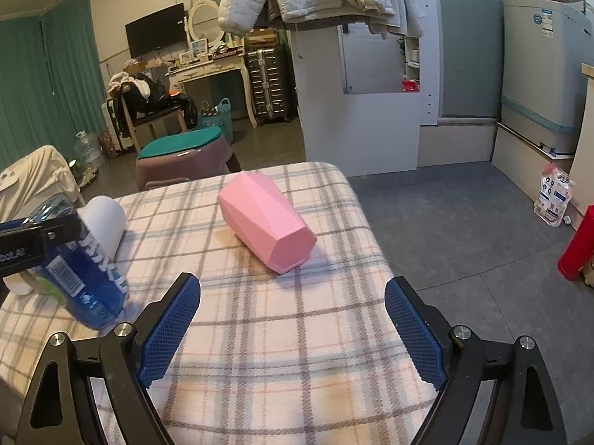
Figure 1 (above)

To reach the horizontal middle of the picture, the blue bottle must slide right.
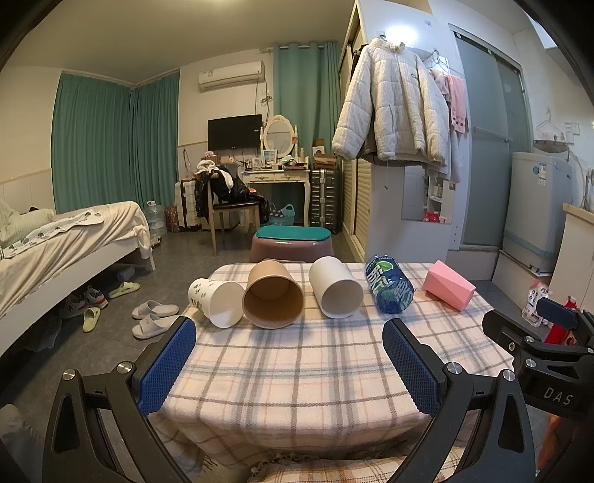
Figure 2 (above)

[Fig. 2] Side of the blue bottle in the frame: right.
